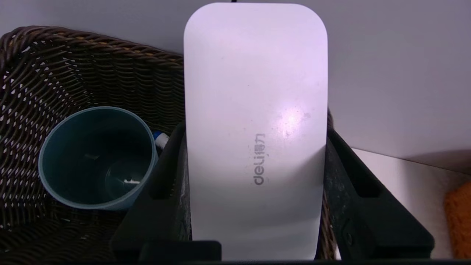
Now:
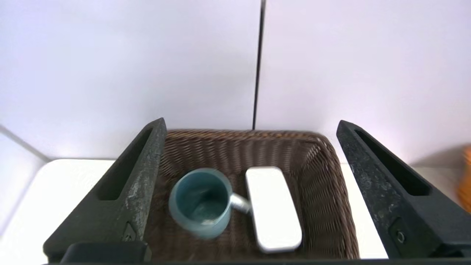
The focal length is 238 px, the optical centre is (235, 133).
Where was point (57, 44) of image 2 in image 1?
out of view
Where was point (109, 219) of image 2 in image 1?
on the gripper
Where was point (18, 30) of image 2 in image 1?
out of view
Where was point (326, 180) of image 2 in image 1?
hidden
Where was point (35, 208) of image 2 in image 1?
out of view
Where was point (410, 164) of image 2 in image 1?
[403, 156]
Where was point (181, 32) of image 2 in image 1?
out of view
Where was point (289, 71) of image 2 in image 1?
out of view
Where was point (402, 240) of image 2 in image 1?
on the gripper
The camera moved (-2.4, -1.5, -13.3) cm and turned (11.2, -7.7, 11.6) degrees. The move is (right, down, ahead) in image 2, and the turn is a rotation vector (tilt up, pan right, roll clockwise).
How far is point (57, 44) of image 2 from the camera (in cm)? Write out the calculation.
Match in image 1: out of view, so can't triangulate
Depth by eye ≈ 25.2 cm
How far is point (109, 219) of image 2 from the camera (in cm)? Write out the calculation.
Match in image 1: it moves with the camera, so can't triangulate
Depth by eye ≈ 6.7 cm
